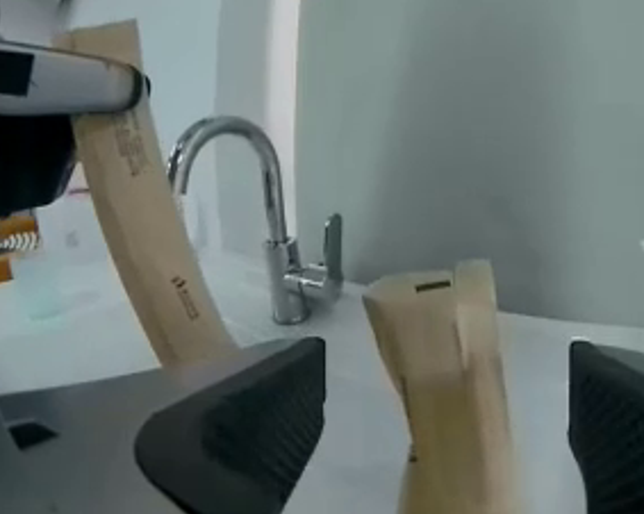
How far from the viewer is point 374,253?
0.66 m

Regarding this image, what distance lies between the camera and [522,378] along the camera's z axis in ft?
1.05

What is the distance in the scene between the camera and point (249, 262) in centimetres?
67.2

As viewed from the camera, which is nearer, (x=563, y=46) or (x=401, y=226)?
(x=563, y=46)

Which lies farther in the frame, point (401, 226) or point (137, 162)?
point (401, 226)

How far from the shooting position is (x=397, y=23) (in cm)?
50.0

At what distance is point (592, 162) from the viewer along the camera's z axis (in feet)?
1.12

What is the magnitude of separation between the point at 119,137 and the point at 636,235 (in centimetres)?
52.5

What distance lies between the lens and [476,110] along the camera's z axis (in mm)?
440

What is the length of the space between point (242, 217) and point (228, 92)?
0.839ft

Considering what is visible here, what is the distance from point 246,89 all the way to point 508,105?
0.52 metres

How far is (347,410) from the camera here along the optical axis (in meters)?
0.37

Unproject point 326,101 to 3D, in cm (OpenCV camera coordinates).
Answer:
(-0.3, -31.0, 65.9)

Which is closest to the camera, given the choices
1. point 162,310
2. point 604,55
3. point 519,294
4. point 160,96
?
point 162,310

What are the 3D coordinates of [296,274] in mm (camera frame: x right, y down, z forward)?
(-32, 22, 463)

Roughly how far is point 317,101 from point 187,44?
36.0 centimetres

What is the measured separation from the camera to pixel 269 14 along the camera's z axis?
25.71 inches

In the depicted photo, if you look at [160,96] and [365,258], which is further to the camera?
[160,96]

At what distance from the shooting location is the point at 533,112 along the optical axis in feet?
1.25

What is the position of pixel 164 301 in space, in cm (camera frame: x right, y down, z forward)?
(-9.1, 2.7, 20.9)

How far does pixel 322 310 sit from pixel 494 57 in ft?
1.46

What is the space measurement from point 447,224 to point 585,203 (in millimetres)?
221

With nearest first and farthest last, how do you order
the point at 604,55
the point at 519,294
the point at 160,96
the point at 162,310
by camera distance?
the point at 162,310 → the point at 604,55 → the point at 519,294 → the point at 160,96
